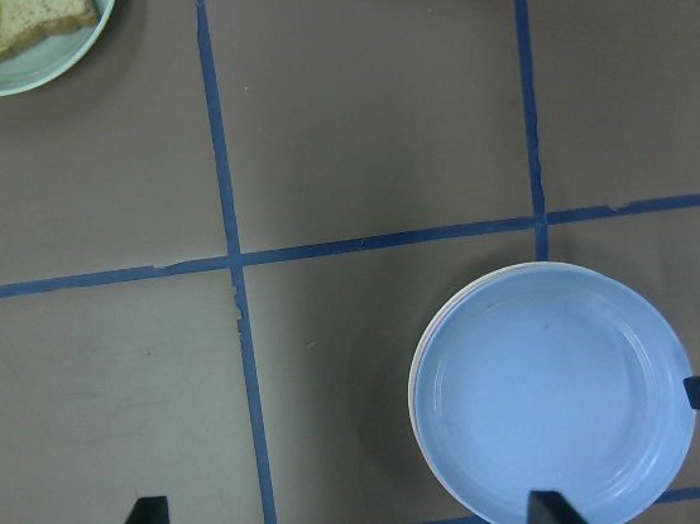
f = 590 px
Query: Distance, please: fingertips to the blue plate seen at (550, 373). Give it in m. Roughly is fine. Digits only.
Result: 0.36
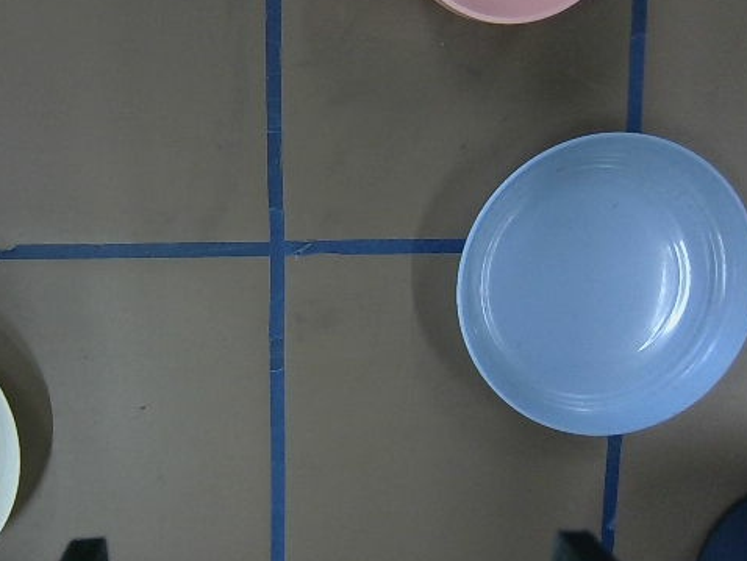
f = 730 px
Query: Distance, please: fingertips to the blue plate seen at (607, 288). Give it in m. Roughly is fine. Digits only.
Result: 0.40
